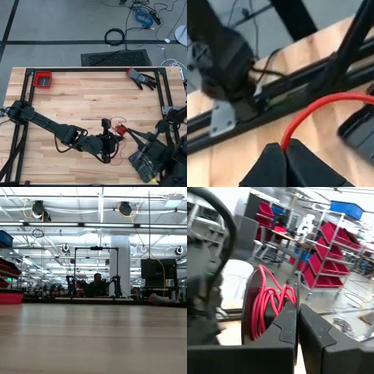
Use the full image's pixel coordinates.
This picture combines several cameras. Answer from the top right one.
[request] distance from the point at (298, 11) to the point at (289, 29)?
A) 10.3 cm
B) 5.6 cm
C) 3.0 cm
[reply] B
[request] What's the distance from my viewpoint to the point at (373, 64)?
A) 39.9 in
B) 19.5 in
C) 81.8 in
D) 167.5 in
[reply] B
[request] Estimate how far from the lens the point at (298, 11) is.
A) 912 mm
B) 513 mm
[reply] A
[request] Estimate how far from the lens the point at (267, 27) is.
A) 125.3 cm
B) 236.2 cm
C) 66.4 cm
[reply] B
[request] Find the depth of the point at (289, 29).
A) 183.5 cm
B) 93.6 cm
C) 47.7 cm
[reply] B
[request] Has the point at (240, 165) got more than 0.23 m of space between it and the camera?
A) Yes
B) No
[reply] A
